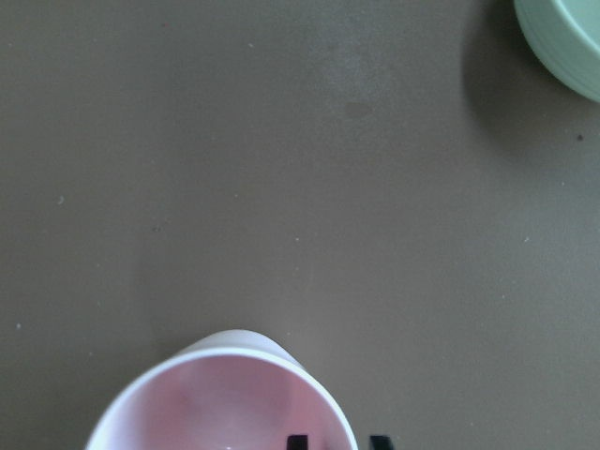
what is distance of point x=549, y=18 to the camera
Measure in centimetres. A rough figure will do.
Roughly 17cm.

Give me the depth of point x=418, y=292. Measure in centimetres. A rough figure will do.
It's 21cm away.

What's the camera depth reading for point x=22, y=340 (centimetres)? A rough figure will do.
About 20cm from the camera.

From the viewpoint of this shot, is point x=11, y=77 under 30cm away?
Yes.

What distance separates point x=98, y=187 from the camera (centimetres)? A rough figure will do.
21cm from the camera.

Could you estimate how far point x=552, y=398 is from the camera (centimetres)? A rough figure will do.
Around 20cm.

